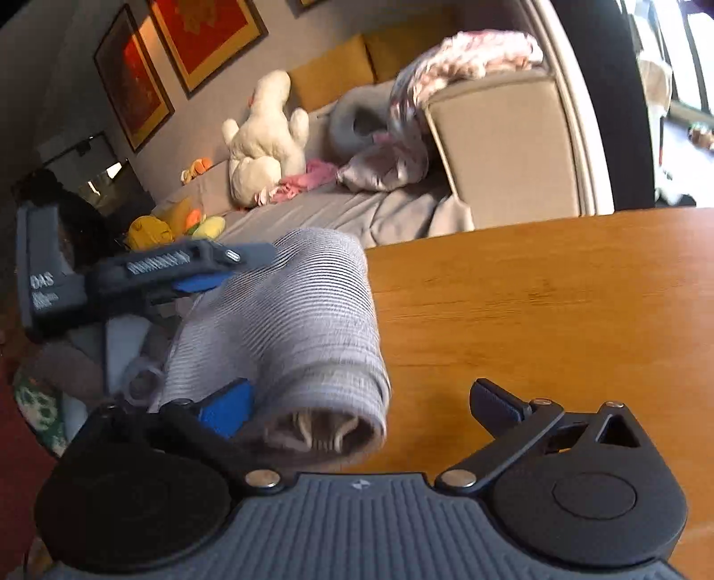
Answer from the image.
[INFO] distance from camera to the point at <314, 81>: 1169 mm.
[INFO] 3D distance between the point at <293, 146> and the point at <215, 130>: 857 mm.
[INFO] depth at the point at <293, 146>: 1143 mm.
